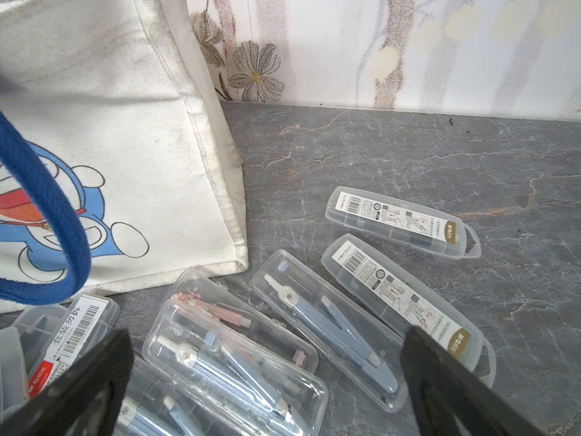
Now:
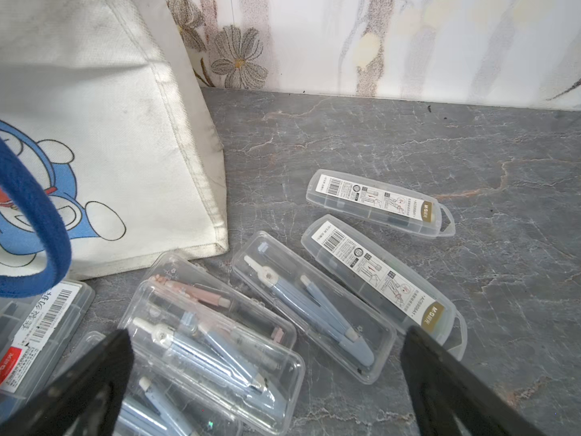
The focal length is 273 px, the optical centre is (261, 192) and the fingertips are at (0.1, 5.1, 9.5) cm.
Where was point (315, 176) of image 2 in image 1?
[334, 193]
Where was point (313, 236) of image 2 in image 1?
[333, 256]
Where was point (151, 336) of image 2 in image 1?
[176, 356]
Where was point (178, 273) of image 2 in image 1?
[200, 291]
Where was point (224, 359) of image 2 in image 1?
[247, 381]
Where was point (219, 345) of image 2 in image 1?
[241, 367]
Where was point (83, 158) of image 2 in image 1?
[113, 183]
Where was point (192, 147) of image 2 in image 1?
[218, 172]
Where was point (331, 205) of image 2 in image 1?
[351, 223]
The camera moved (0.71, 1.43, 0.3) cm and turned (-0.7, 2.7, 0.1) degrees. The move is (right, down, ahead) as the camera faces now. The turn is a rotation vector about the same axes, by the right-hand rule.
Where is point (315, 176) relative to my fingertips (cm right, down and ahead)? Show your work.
In image 1: (334, 193)
Lens distortion: small, but non-square pixels can throw off triangulation
Estimated depth ≈ 30.5 cm
Right of the camera = (x − centre x) × depth / focal length = (315 − 261) × 30.5 / 273 = 6.0 cm
Down from the camera = (y − centre y) × depth / focal length = (176 − 192) × 30.5 / 273 = -1.8 cm
Offset = (right, down, depth) − fingertips = (6.0, -1.8, 30.5) − (0.1, 5.1, 9.5) = (5.9, -6.9, 21.0) cm
Between the fingers? no
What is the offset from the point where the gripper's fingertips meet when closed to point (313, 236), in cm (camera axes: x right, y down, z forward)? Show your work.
In image 1: (333, 256)
Lens distortion: small, but non-square pixels can throw off triangulation
Estimated depth ≈ 25.7 cm
Right of the camera ≈ 4.9 cm
Down from the camera ≈ 3.9 cm
Offset = (right, down, depth) − fingertips = (4.9, 3.9, 25.7) − (0.1, 5.1, 9.5) = (4.8, -1.2, 16.2) cm
Between the fingers? no
